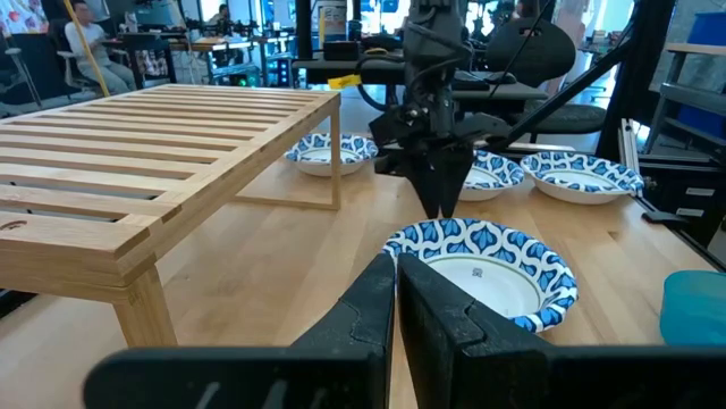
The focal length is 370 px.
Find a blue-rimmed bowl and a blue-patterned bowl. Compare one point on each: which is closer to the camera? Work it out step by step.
Blue-rimmed bowl: pixel (583, 180), depth ≈ 63.0 cm
Blue-patterned bowl: pixel (511, 272), depth ≈ 39.7 cm
Compare the depths: 39.7 < 63.0
Answer: blue-patterned bowl
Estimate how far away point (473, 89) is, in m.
1.150
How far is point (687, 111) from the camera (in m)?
2.728
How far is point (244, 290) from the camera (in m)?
0.386
